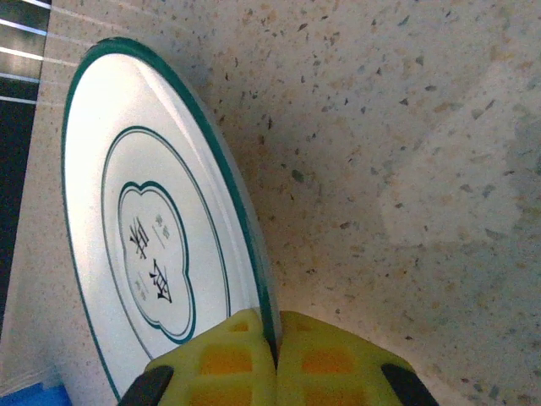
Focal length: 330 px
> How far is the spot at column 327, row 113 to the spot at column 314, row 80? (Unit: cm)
1.1 cm
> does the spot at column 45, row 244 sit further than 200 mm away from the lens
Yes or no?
Yes
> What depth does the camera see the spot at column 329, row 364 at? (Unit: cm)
7.0 cm
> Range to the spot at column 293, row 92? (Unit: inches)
4.2 in
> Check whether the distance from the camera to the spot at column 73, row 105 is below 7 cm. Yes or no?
No
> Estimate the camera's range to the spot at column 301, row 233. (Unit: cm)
11.1 cm
